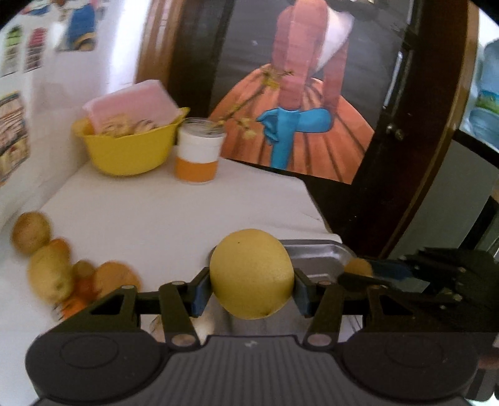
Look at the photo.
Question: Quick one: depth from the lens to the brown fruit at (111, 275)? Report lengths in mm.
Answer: 172

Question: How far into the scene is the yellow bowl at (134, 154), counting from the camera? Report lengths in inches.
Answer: 12.9

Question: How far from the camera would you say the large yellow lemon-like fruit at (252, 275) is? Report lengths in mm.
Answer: 120

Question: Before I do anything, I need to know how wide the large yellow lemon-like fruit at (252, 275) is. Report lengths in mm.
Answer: 47

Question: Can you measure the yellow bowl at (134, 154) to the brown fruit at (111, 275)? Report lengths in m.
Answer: 0.225

